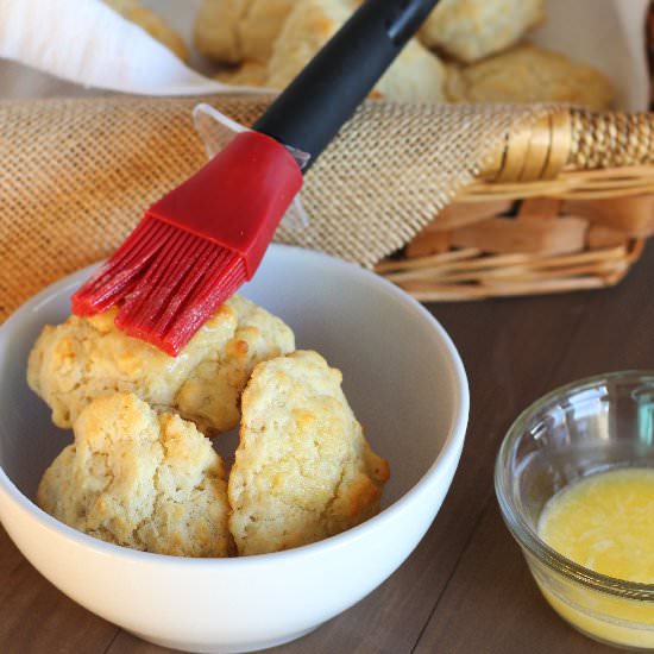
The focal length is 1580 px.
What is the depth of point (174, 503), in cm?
44.3
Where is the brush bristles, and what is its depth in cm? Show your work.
Pixel: (163, 284)
Edge pixels: (73, 303), (244, 266)
Size in the image = √((244 - 73)² + (303 - 266)²) = 175 px
Real size ≈ 5.2 cm
Depth = focal length × real size / size in the image = 1580 × 5.2 / 175 = 46.9 cm
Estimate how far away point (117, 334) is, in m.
0.464
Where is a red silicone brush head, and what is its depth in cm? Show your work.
Pixel: (196, 244)
Edge pixels: (118, 325), (287, 151)
Size in the image = √((287 - 118)² + (325 - 151)²) = 243 px
Real size ≈ 7.3 cm
Depth = focal length × real size / size in the image = 1580 × 7.3 / 243 = 47.5 cm
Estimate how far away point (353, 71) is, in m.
0.506
